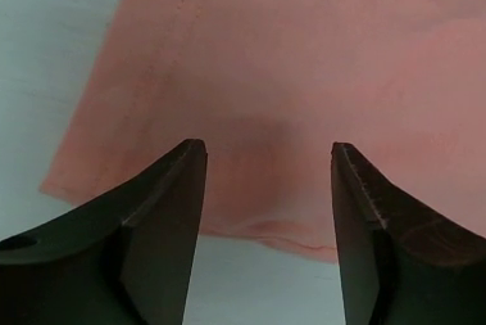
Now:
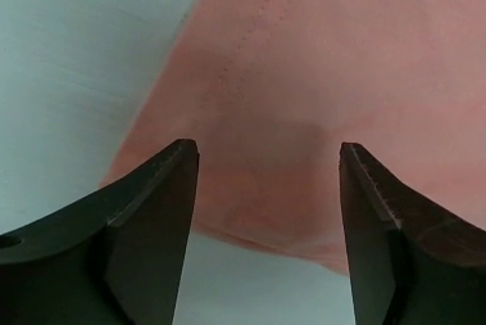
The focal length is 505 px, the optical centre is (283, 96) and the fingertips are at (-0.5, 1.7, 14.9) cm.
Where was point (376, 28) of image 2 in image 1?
[284, 19]
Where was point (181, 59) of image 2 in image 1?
[109, 61]
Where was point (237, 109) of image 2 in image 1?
[165, 103]
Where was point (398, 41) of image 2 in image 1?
[306, 30]
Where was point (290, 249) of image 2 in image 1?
[230, 231]
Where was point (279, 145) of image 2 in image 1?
[209, 134]
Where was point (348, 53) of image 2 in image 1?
[262, 44]
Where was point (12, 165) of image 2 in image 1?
out of view
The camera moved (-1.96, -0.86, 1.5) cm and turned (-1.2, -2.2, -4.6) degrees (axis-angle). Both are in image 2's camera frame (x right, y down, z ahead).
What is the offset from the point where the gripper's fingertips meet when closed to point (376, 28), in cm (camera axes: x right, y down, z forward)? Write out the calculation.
Same point in image 1: (284, 19)
Lens distortion: small
With the camera's turn undone = (284, 19) rotated by (1.2, 2.2, 4.6) degrees = (310, 9)
Disparity in x = 310 - 376 = -66 px
Pixels from centre = 310 - 283 = 27 px
Depth = (focal length × move right - pixels from centre × move ahead) / disparity = (505 × (-1.96) - 27 × 1.5) / (-66) = (-989.8 - 40.5) / (-66) = -1030.3 / (-66) = 15.6 cm
Right of the camera = (x - centre x) × depth / focal length = (376 - 283) × 15.6 / 505 = 2.9 cm
Down from the camera = (y - centre y) × depth / focal length = (28 - 96) × 15.6 / 505 = -2.1 cm
Offset = (right, down, depth) - fingertips = (2.9, -2.1, 15.6) - (-0.5, 1.7, 14.9) = (3.4, -3.8, 0.7) cm
If I closed now, would that point be between the fingertips? no
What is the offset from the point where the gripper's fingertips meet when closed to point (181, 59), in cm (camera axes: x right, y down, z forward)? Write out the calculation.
Same point in image 1: (109, 61)
Lens distortion: small
With the camera's turn undone = (109, 61) rotated by (1.2, 2.2, 4.6) degrees = (134, 38)
Disparity in x = 134 - 181 = -47 px
Pixels from centre = 134 - 283 = -149 px
Depth = (focal length × move right - pixels from centre × move ahead) / disparity = (505 × (-1.96) - (-149) × 1.5) / (-47) = (-989.8 - (-223.5)) / (-47) = -766.3 / (-47) = 16.3 cm
Right of the camera = (x - centre x) × depth / focal length = (181 - 283) × 16.3 / 505 = -3.3 cm
Down from the camera = (y - centre y) × depth / focal length = (59 - 96) × 16.3 / 505 = -1.2 cm
Offset = (right, down, depth) - fingertips = (-3.3, -1.2, 16.3) - (-0.5, 1.7, 14.9) = (-2.8, -2.9, 1.4) cm
If I closed now, would that point be between the fingertips? no
